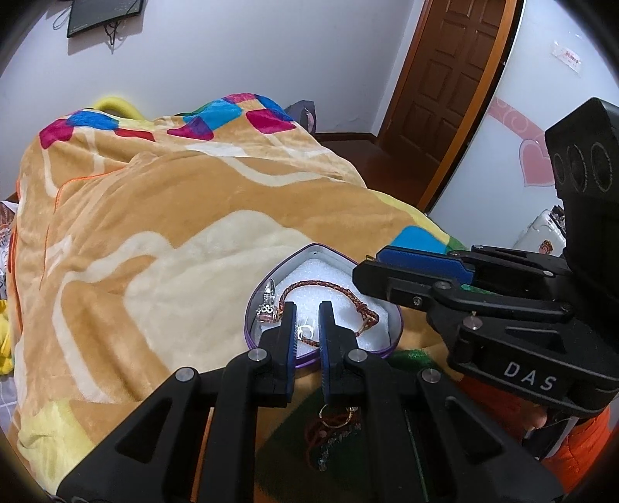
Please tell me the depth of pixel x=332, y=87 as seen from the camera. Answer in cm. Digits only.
143.6
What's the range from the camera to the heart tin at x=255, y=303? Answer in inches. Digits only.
5.7
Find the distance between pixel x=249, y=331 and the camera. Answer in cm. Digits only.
13.4
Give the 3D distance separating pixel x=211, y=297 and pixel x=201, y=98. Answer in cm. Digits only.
133.3
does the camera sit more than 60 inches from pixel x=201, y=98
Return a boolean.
false
